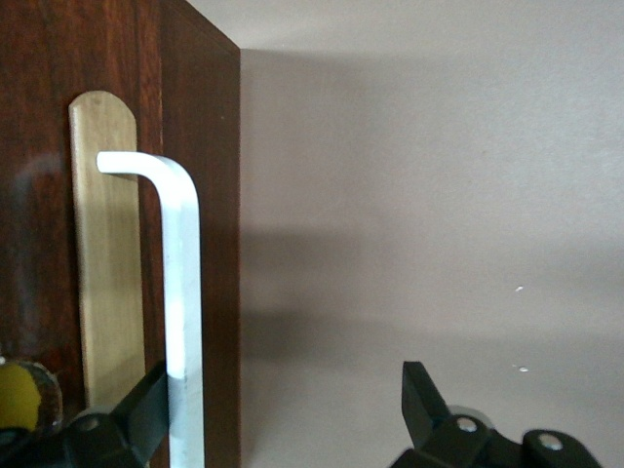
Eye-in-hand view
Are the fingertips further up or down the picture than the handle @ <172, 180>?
down
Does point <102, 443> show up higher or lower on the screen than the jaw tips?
lower
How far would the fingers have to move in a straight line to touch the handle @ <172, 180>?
0.097 metres
